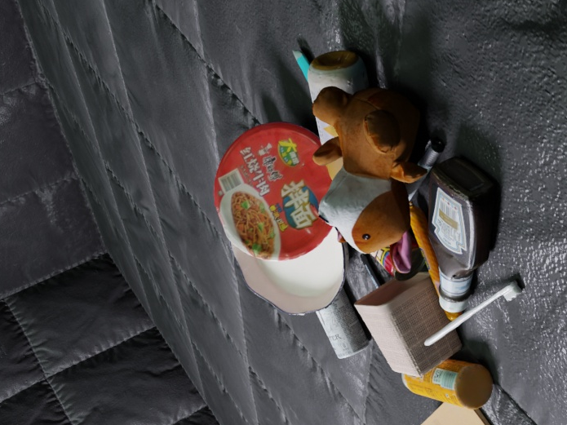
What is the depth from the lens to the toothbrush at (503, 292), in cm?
86.5
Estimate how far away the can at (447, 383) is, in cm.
99.4
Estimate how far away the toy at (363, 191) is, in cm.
83.3
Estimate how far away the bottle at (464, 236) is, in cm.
82.6
